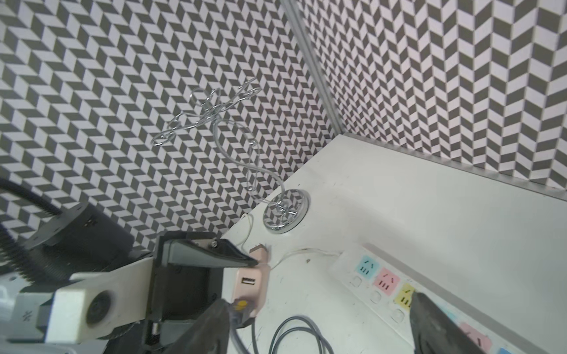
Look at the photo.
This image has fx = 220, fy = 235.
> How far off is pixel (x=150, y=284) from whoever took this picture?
0.216 meters.
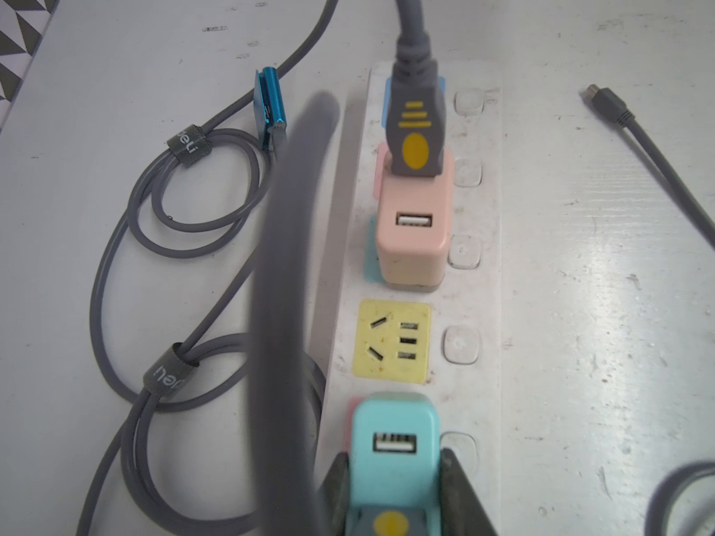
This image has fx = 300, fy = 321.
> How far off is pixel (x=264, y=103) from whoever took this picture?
0.201 meters.
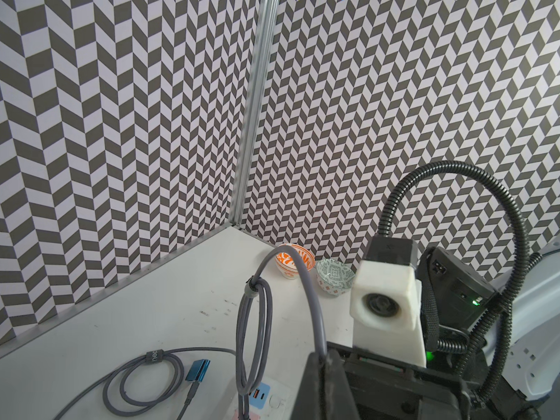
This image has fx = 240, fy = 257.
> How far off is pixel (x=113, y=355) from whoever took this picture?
0.408 meters.
